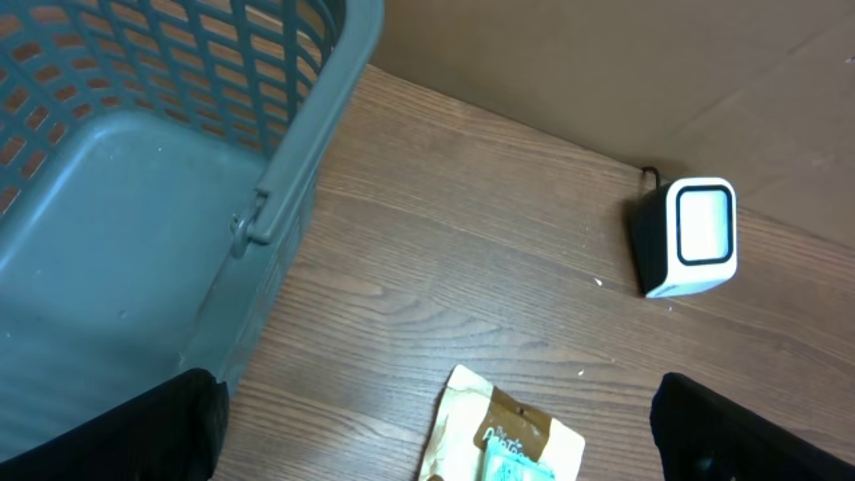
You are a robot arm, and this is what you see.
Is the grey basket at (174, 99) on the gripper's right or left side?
Left.
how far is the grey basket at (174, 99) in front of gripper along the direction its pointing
0.334 meters.
